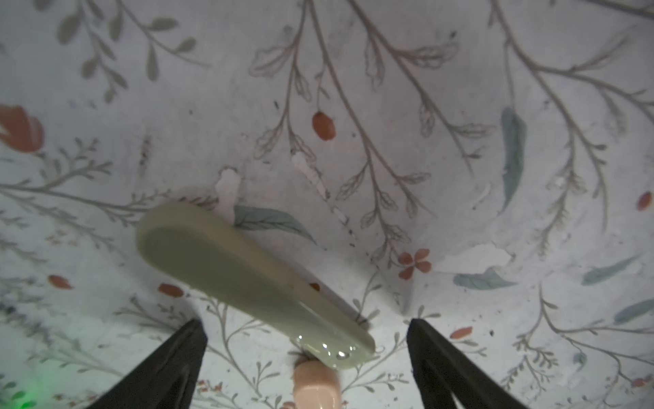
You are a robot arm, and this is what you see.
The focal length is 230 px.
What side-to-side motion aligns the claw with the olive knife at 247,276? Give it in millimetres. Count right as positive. -21
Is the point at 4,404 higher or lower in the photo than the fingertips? Lower
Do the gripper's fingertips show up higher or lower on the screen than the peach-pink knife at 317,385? Higher
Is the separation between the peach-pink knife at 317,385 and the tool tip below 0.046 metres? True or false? True
